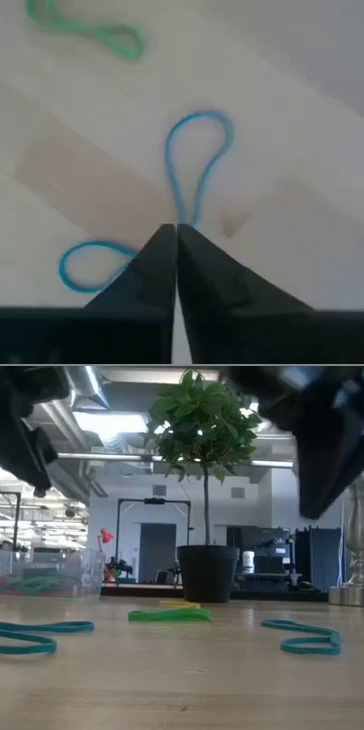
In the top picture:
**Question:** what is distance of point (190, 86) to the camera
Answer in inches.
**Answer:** 7.4 in

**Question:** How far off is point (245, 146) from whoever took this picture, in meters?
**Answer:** 0.190 m

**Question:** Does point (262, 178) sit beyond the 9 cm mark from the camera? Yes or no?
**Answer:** yes

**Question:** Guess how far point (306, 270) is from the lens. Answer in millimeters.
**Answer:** 196 mm

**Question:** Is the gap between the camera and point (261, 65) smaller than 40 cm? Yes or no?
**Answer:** yes

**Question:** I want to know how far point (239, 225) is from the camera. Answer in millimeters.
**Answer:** 194 mm

